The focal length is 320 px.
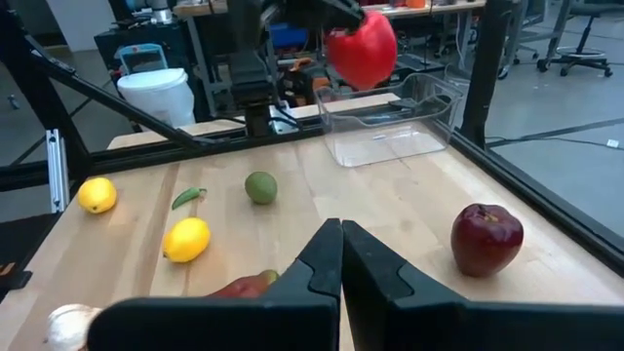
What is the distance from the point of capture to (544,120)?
2542 millimetres

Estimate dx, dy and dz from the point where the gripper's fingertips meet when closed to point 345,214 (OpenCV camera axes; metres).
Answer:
(0.036, 0.038, 0.372)

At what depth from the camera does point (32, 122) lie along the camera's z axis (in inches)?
136.05

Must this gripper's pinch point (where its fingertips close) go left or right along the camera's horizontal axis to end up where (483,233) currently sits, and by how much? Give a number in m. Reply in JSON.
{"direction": "right", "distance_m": 0.166}

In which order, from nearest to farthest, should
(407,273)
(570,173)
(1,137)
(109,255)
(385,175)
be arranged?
(407,273), (109,255), (385,175), (570,173), (1,137)

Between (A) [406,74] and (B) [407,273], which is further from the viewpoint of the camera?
(A) [406,74]

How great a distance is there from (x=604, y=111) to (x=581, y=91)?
0.507 m

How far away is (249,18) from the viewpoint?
30.3 cm

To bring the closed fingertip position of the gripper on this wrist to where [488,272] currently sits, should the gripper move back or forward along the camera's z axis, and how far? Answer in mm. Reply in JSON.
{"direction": "forward", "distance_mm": 245}

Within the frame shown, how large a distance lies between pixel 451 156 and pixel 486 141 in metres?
1.934

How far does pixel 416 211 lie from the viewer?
476 mm

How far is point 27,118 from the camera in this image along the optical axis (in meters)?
3.553

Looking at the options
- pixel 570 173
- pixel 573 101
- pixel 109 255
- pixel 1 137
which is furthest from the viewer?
pixel 1 137

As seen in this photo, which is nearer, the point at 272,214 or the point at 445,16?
the point at 272,214

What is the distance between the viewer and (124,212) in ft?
1.735

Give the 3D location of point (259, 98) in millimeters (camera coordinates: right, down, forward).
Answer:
(-112, -156, 639)

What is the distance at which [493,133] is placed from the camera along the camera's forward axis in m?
2.425

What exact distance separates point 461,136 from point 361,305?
613mm

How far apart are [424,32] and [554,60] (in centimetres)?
144.8

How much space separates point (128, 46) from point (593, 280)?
2.919 meters

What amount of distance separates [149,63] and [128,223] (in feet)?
7.732

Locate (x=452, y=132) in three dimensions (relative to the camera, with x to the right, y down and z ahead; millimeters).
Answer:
(266, -86, 612)

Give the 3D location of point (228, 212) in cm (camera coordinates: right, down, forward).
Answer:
(-13.8, 5.7, 50.7)

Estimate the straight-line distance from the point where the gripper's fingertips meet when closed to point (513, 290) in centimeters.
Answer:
34.0

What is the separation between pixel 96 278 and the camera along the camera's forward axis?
41.3 cm

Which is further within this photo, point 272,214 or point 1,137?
point 1,137

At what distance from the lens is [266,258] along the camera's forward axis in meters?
0.420
